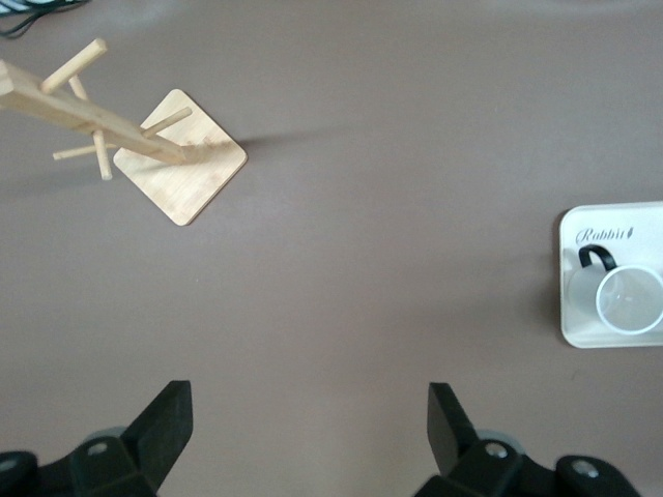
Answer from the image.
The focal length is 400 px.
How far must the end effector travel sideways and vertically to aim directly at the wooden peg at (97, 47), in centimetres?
17.3 cm to the left, 20.8 cm up
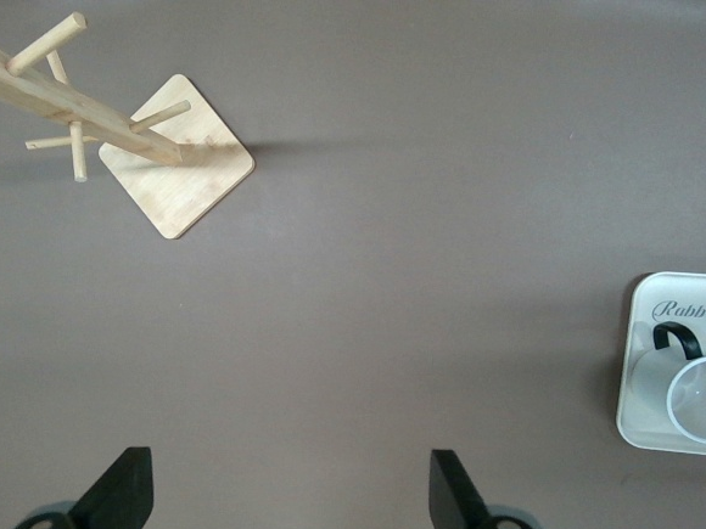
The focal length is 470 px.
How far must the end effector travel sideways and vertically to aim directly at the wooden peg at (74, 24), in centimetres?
14.2 cm to the left, 21.9 cm up
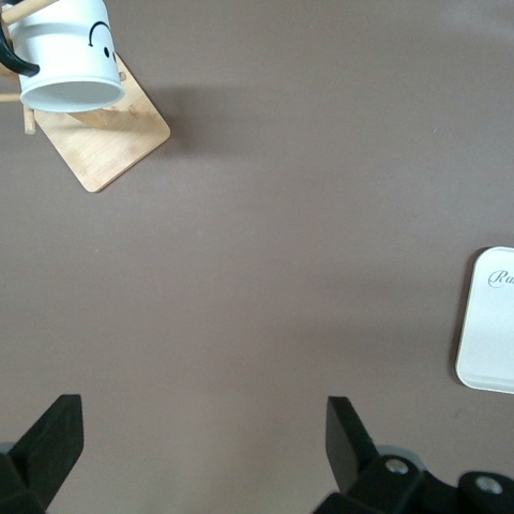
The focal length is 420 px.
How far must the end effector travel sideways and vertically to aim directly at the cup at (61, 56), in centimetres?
13.4 cm to the left, 22.0 cm up
